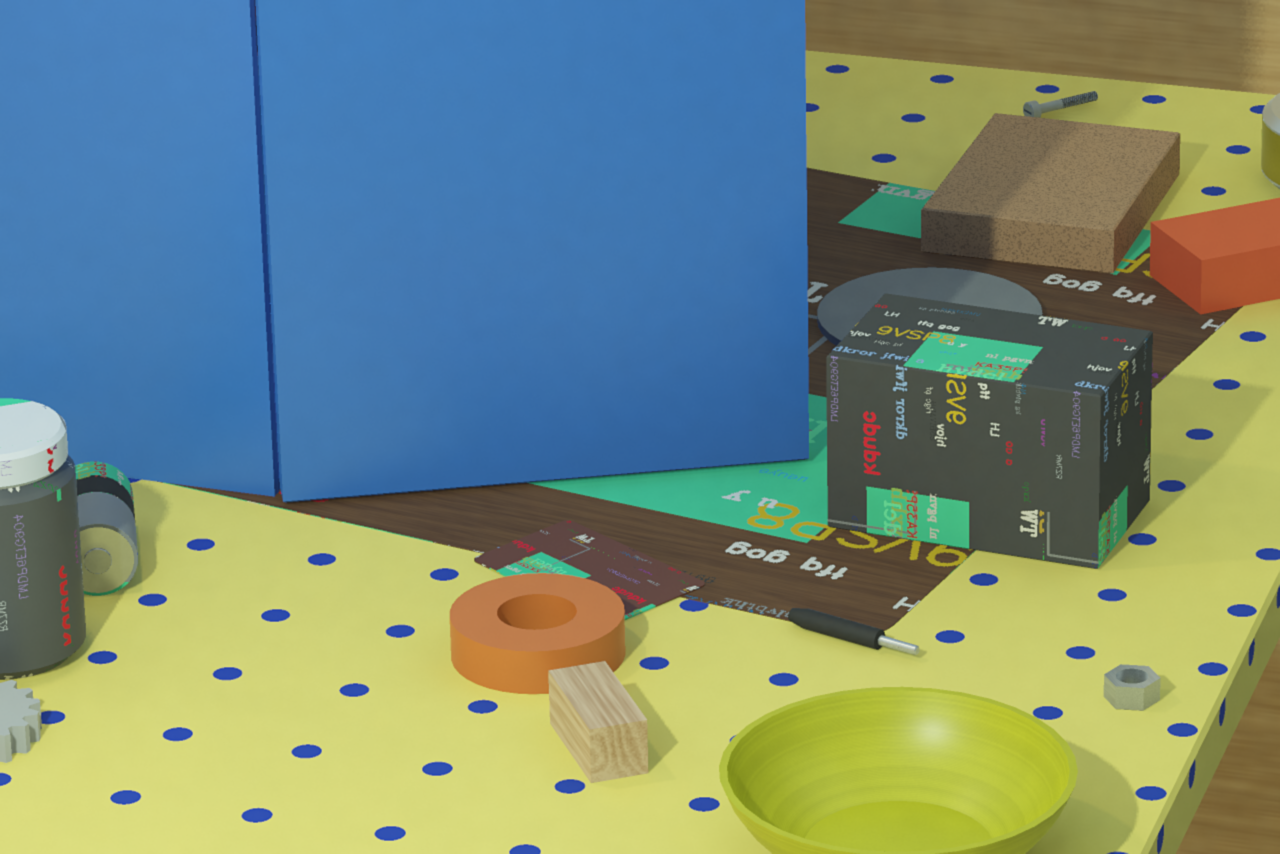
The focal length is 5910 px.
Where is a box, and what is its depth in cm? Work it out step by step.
Location: (989, 430)
Edge pixels: (827, 408), (1150, 453)
Size in pixels = √((1150 - 827)² + (453 - 408)²) = 326 px
Physical size ≈ 13.8 cm
Distance from the camera = focal length × physical size / size in pixels = 5910 × 13.8 / 326 = 250.2 cm
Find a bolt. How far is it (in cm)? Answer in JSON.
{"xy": [1057, 104], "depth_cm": 287.9}
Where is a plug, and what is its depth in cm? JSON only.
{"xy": [847, 630], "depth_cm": 236.4}
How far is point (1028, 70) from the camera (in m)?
3.115
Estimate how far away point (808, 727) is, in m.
2.243
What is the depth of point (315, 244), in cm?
244.6
